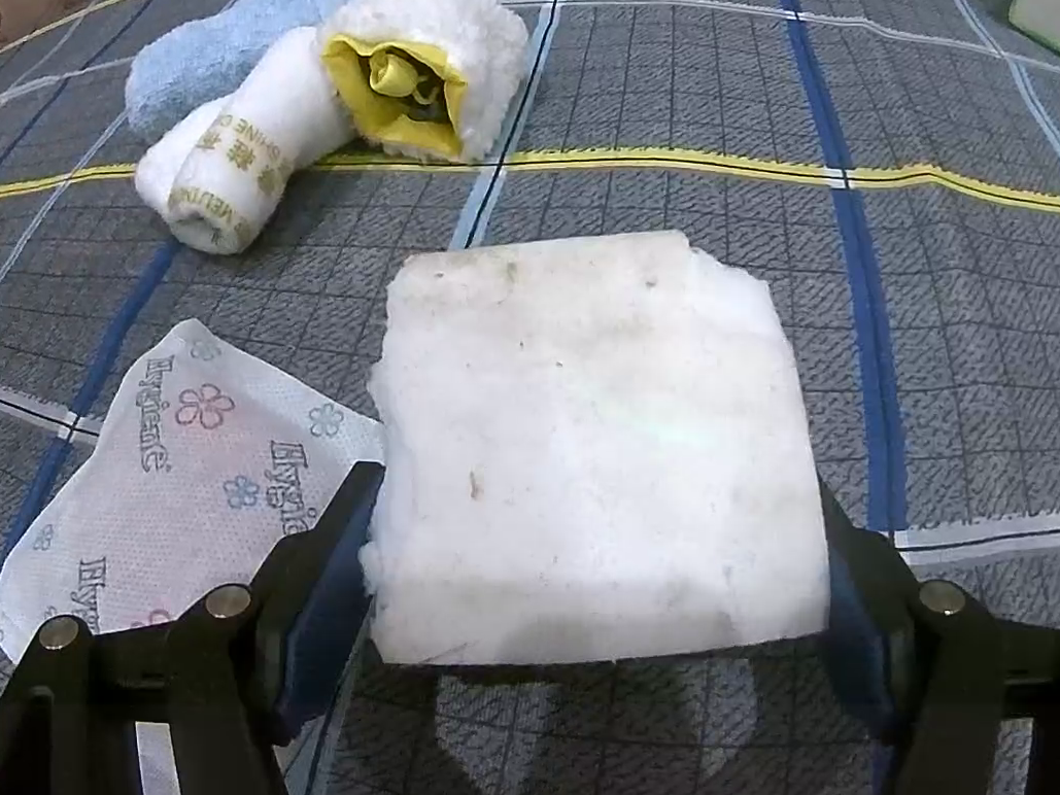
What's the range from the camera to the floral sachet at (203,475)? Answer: 11.1 centimetres
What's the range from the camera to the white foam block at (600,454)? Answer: 9.3 centimetres
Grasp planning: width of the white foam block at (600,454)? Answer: 6.7 centimetres
